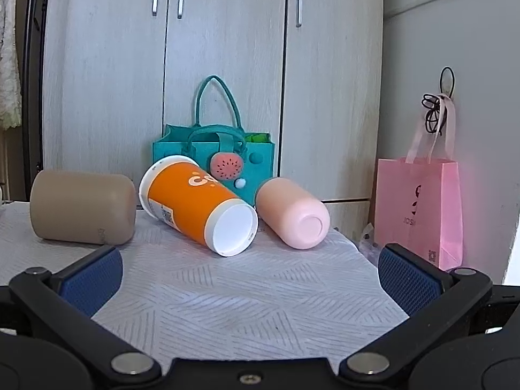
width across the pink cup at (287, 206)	5.7 cm
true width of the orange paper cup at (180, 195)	6.7 cm
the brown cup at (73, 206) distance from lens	37.0 cm
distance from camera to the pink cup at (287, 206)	42.8 cm
